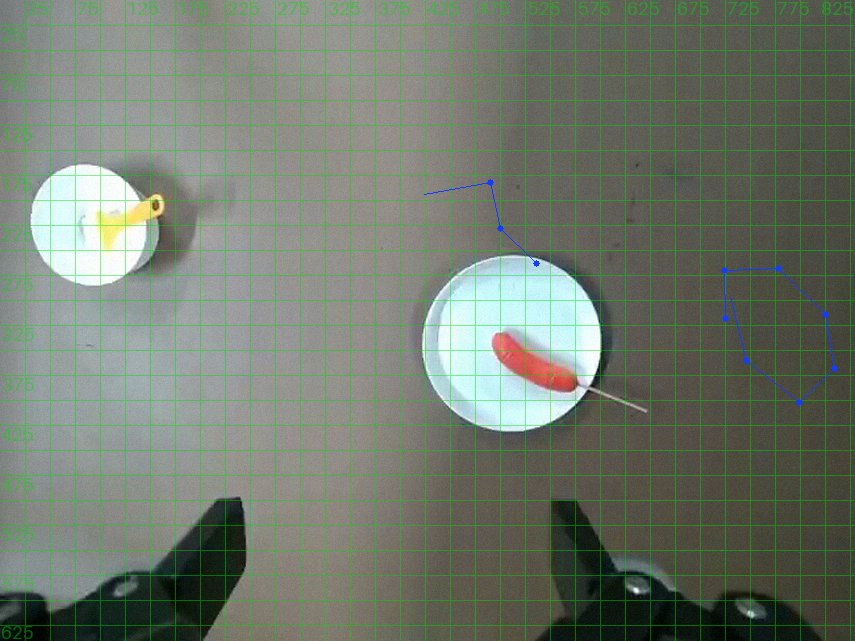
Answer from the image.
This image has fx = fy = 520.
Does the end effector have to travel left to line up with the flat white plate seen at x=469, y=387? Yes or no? no
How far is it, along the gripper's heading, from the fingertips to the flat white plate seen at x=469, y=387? 39.4 centimeters
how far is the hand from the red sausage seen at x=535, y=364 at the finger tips 38.7 centimeters
